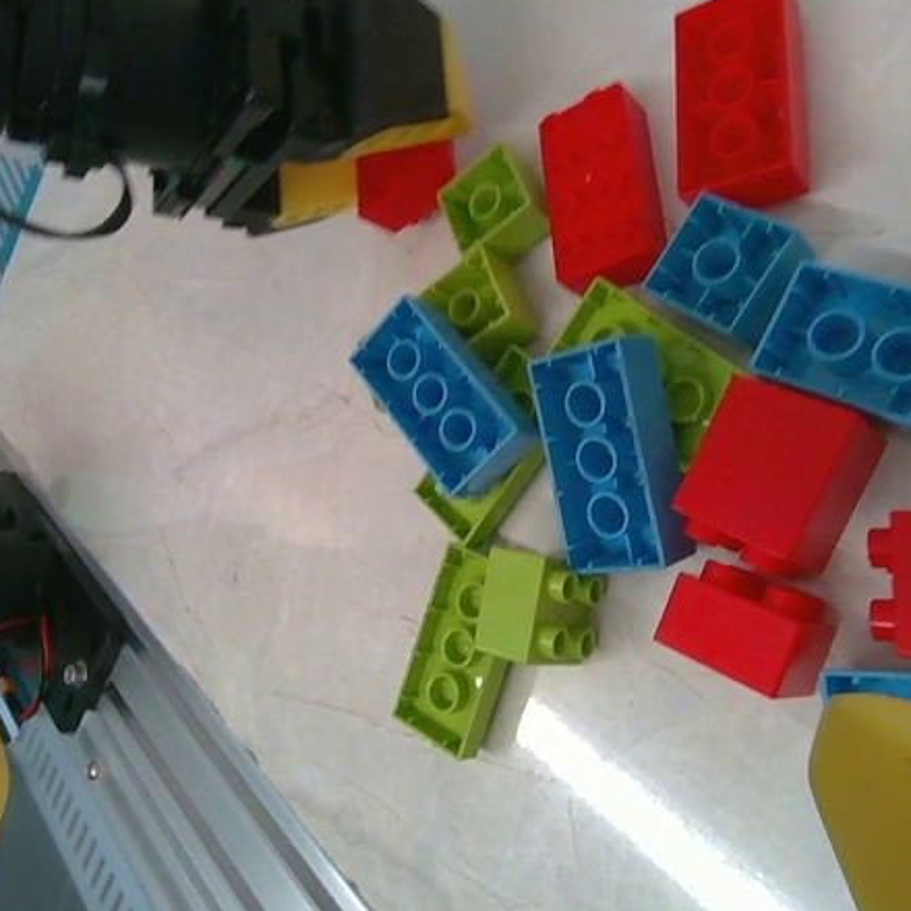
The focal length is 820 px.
> Suppose a robot drags the small red studded plastic brick at (x=605, y=214) a little to the left. Relative to the image, is that toward the centre or away from the centre?
Options: toward the centre | away from the centre
toward the centre
> Were the blue brick at (x=601, y=402) moved across to the gripper's other side, would it appear left of the gripper in the image?
Options: no | yes
yes
> Reading the scene left to right like a line of text, which comes first, the blue brick at (x=601, y=402) or the red block at (x=740, y=40)?
Options: the red block | the blue brick
the blue brick
> Treating the picture as a map oriented with north at the top, which is further south: the small red studded plastic brick at (x=605, y=214) or the blue brick at (x=601, y=402)?
Options: the blue brick | the small red studded plastic brick
the blue brick
